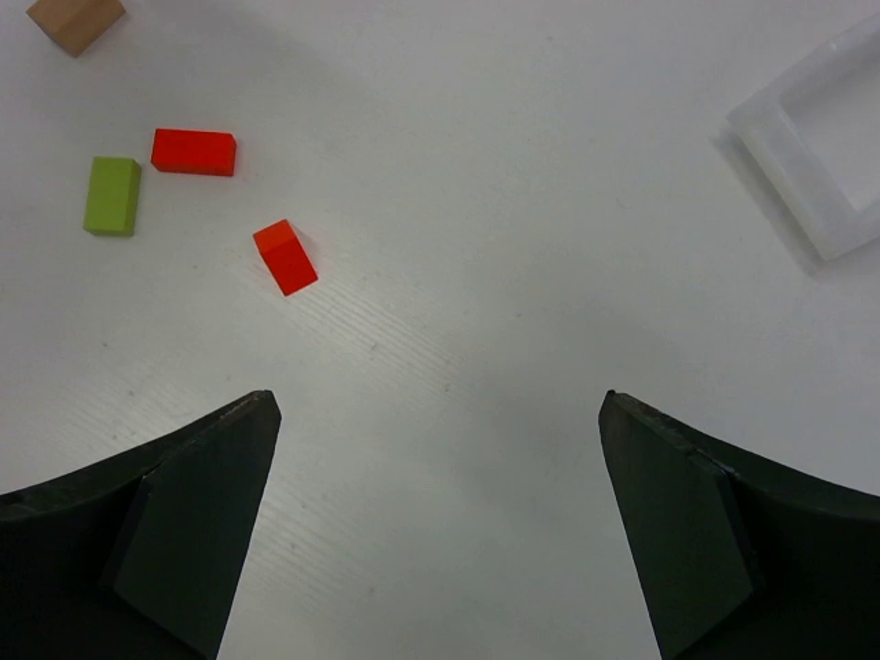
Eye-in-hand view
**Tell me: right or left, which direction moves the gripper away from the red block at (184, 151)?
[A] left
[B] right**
B

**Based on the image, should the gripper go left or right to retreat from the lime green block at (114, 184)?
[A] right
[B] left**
A

